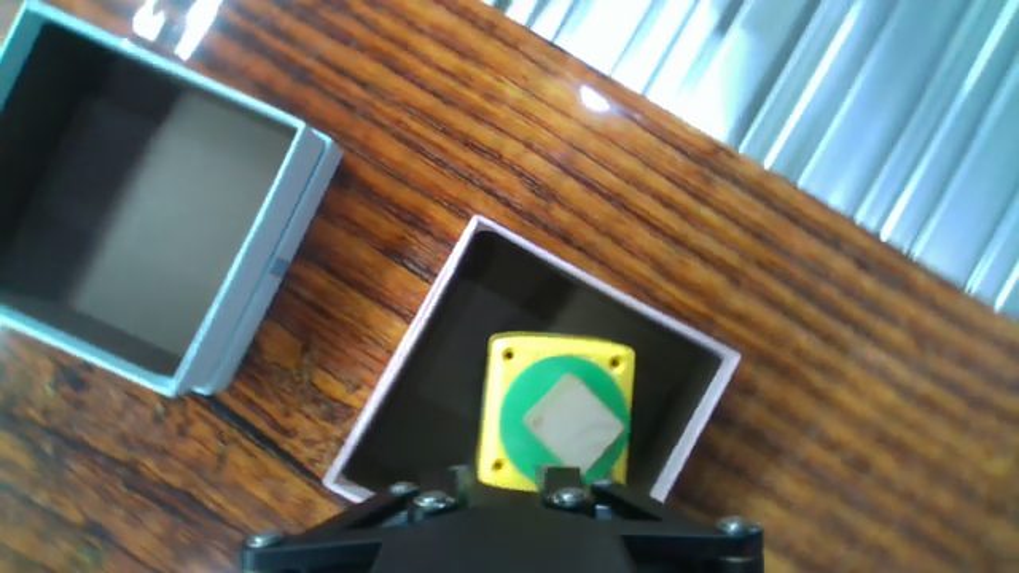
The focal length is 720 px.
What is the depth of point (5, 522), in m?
0.405
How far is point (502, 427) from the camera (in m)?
0.321
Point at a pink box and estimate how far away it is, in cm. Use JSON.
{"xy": [398, 390], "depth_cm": 40.2}
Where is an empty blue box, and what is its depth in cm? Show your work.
Location: (239, 303)
Endpoints: (62, 349), (186, 68)
Apparent size = √((186 - 62)² + (349 - 68)²) = 307 px
Physical size ≈ 14.9 cm
Depth = focal length · physical size / apparent size = 720 · 14.9 / 307 = 34.9 cm
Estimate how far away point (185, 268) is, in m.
0.406
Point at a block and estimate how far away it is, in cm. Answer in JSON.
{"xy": [556, 416], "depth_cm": 29.1}
